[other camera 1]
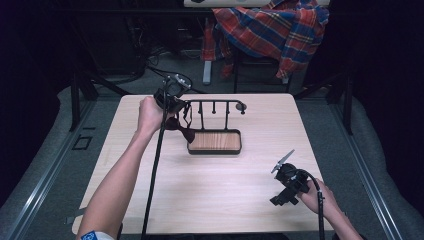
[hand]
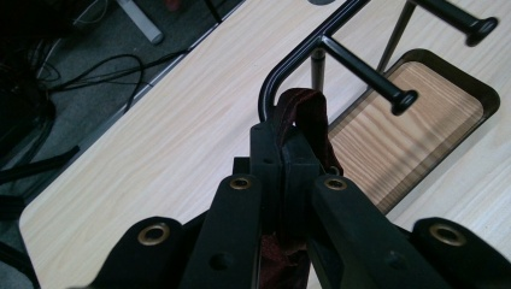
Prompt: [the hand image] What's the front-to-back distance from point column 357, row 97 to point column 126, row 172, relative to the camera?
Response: Around 0.070 metres deeper.

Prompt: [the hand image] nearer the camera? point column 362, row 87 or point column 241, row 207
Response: Point column 241, row 207 is in front.

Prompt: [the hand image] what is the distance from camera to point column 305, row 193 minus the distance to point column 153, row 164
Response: My estimate is -0.265 metres.

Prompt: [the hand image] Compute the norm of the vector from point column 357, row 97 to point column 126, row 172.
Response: The distance is about 0.312 metres.

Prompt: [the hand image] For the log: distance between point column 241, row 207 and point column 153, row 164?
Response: 0.313 metres

